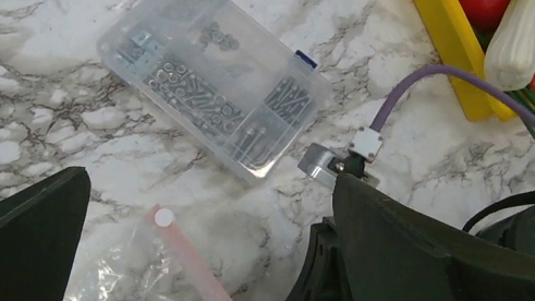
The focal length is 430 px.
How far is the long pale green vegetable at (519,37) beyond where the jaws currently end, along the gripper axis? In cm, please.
25.8 cm

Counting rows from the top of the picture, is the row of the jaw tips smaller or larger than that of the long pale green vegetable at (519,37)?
larger

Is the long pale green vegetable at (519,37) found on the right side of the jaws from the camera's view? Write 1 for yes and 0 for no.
1

